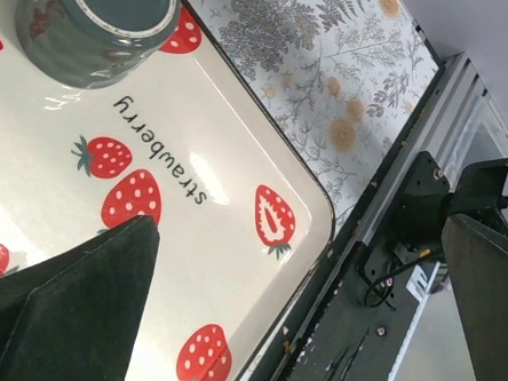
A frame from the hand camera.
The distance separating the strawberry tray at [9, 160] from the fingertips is 270 mm.
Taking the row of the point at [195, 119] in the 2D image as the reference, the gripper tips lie below it.
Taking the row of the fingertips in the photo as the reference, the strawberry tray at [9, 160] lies above it.
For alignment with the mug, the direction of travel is left.
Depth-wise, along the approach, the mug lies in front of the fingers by 175 mm.
